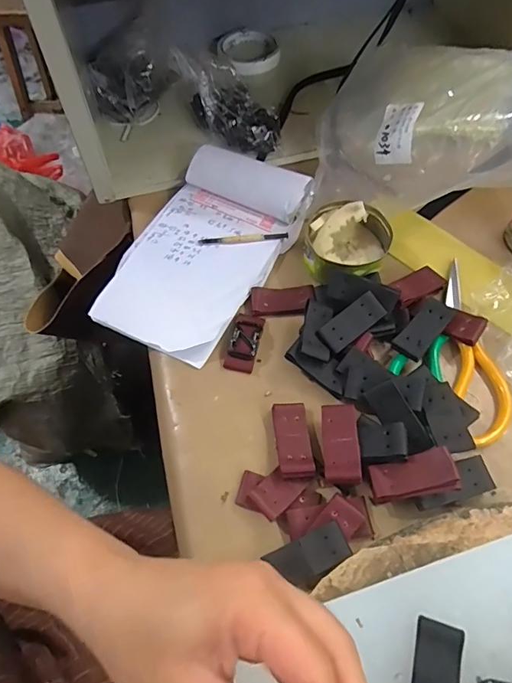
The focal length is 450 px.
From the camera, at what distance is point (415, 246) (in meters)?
0.468

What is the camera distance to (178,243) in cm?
46.5

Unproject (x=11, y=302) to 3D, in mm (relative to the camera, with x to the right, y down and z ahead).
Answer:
(-409, -66, 739)

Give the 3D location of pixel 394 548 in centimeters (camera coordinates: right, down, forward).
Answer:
(9.8, 14.7, 32.5)

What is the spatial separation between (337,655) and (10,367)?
711 millimetres

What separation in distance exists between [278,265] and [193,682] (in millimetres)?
366

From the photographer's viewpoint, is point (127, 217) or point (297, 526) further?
point (127, 217)

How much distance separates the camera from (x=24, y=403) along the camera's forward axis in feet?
2.385

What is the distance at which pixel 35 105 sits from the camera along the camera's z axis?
131.0cm

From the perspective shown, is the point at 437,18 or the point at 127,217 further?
the point at 437,18

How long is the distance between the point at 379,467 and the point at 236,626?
20.3 centimetres

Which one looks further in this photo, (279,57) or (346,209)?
(279,57)

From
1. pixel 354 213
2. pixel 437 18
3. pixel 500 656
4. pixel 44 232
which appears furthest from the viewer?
pixel 44 232

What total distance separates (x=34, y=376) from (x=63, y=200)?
0.346 meters

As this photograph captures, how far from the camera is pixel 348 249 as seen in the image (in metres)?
0.467

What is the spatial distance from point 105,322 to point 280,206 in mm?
215

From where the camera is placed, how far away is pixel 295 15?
0.661 metres

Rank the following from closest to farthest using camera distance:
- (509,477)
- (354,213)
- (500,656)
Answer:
(500,656)
(509,477)
(354,213)

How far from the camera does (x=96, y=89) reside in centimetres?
51.4

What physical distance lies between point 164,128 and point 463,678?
0.590 m

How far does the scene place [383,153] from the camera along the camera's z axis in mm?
442

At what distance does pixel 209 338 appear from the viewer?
410 millimetres

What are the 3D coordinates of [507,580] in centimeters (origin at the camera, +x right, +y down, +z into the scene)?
(16.2, 15.4, 29.6)
